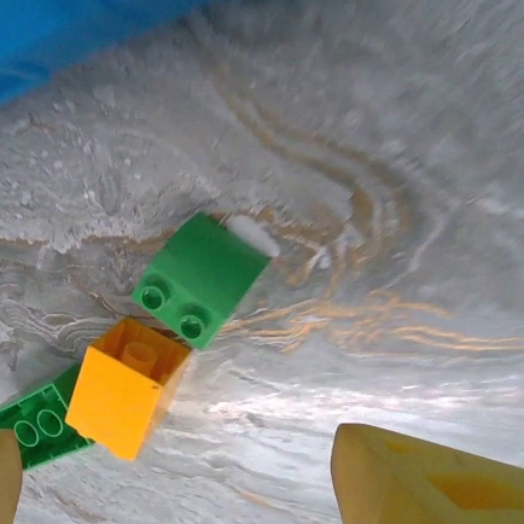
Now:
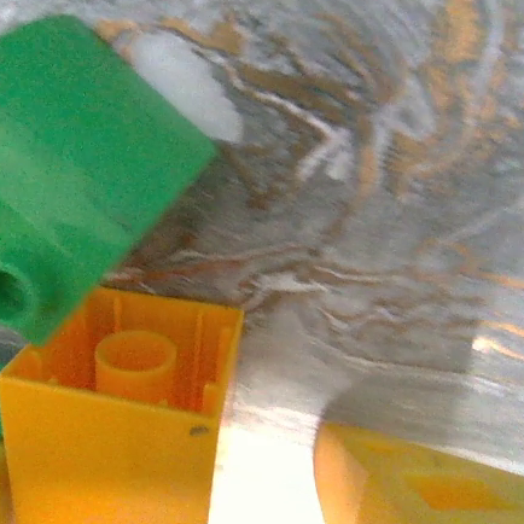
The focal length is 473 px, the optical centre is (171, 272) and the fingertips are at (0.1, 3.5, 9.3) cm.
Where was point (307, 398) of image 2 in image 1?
[333, 378]
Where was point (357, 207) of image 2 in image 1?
[337, 279]
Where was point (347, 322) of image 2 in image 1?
[344, 336]
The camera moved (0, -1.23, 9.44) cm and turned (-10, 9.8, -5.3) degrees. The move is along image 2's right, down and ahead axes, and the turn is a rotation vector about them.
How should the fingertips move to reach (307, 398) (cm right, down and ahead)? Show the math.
Same point in image 1: (333, 378)
Lens distortion: small
With the camera's turn undone = (333, 378) rotated by (10, -9.8, 5.3) degrees = (238, 301)
Parallax in y = 301 − 398 = -97 px
Pixels from centre = 301 − 272 = 29 px
Depth = (focal length × move down − pixels from centre × move ahead) ÷ parallax = (473 × (-1.23) − 29 × 9.44) ÷ (-97) = (-581.79 − 273.76) ÷ (-97) = -855.55 ÷ (-97) = 8.8 cm
Right of the camera = (x − centre x) × depth ÷ focal length = (307 − 171) × 8.8 ÷ 473 = 2.5 cm
Down from the camera = (y − centre y) × depth ÷ focal length = (398 − 272) × 8.8 ÷ 473 = 2.3 cm
Offset = (right, down, depth) − fingertips = (2.5, 2.3, 8.8) − (0.1, 3.5, 9.3) = (2.4, -1.2, -0.5) cm
Is that point where the fingertips would close? maybe
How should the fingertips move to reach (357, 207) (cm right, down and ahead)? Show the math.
Same point in image 1: (337, 279)
Lens distortion: small
With the camera's turn undone = (337, 279) rotated by (10, -9.8, 5.3) degrees = (254, 208)
Parallax in x = 254 − 357 = -103 px
Pixels from centre = 254 − 171 = 83 px
Depth = (focal length × move right − pixels from centre × move ahead) ÷ parallax = (473 × 0 − 83 × 9.44) ÷ (-103) = (0 − 783.52) ÷ (-103) = -783.52 ÷ (-103) = 7.6 cm
Right of the camera = (x − centre x) × depth ÷ focal length = (357 − 171) × 7.6 ÷ 473 = 3.0 cm
Down from the camera = (y − centre y) × depth ÷ focal length = (207 − 272) × 7.6 ÷ 473 = -1.0 cm
Offset = (right, down, depth) − fingertips = (3.0, -1.0, 7.6) − (0.1, 3.5, 9.3) = (2.9, -4.5, -1.7) cm
Is that point where the fingertips would close? no
